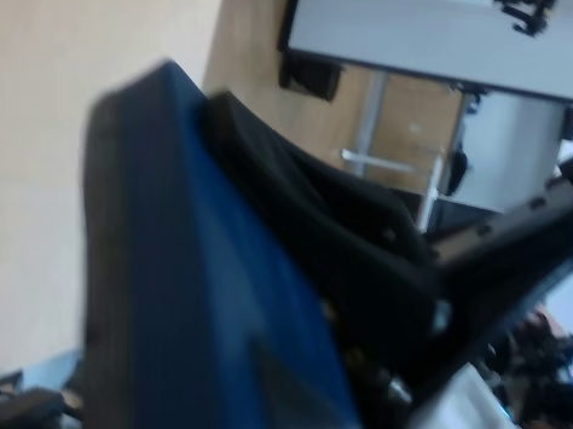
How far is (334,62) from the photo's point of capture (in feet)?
9.673

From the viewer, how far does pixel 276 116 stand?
3037 mm

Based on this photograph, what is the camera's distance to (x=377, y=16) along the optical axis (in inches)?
112.34

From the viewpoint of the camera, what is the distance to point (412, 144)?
4316 mm

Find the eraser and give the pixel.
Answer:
(235, 340)

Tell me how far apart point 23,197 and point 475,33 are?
2507 mm

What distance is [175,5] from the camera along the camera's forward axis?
2.416 feet

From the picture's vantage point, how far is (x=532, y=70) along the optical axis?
2.815 m

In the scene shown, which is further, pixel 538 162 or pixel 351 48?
pixel 538 162

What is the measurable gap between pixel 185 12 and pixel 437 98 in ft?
11.830

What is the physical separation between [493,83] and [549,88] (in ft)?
0.665

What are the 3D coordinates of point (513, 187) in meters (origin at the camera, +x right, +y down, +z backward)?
(1.358, -0.160, -4.460)

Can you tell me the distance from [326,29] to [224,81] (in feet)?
2.247

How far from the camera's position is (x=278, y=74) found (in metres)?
2.952

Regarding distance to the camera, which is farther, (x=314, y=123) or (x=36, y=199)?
(x=314, y=123)

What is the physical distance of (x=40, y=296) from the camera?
641mm

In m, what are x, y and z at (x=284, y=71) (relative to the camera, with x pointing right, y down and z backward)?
(-0.007, -0.577, -2.975)

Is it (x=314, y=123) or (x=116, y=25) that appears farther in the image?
(x=314, y=123)
